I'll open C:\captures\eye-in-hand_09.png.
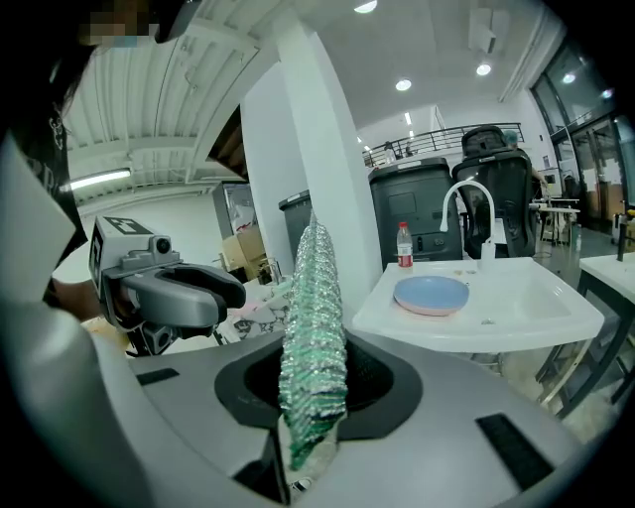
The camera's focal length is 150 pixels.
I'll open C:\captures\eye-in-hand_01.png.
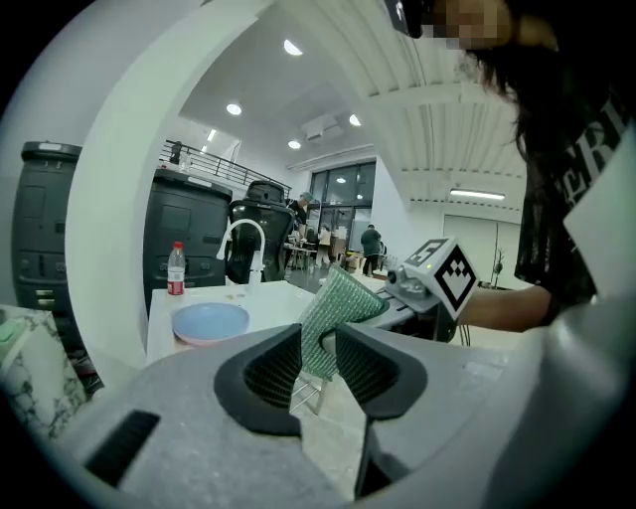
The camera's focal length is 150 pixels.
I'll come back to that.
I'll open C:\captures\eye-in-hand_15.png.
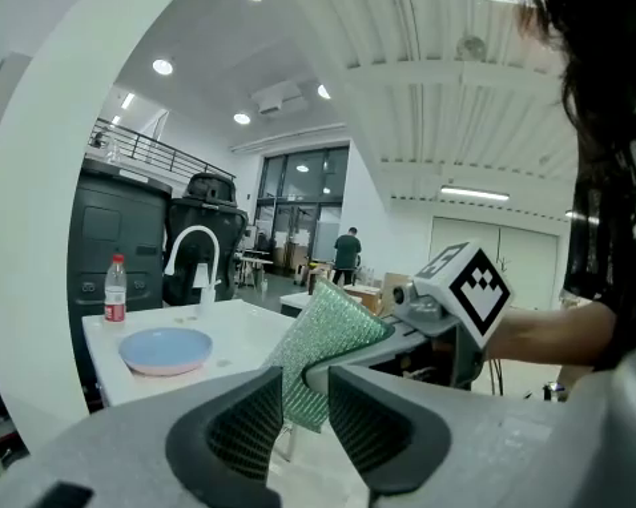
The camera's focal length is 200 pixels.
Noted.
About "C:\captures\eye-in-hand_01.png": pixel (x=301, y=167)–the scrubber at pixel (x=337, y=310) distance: 8.11 metres
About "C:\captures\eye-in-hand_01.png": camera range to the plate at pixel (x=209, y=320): 0.44 metres
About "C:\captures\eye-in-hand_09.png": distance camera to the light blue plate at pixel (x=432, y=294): 0.46 metres
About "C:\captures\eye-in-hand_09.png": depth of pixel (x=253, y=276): 1.34 metres
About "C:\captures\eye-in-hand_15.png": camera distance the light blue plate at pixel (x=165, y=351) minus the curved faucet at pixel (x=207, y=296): -0.28 metres
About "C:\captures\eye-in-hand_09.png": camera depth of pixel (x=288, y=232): 1.27 metres
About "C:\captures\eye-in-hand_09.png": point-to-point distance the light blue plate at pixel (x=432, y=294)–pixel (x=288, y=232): 1.11 metres
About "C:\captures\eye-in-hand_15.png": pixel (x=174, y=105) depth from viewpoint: 4.40 metres
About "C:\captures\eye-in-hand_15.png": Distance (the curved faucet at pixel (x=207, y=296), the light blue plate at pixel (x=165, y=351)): 0.30 metres
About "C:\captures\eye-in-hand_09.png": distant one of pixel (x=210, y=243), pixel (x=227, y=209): pixel (x=210, y=243)
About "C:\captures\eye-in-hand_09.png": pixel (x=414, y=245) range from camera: 0.83 metres
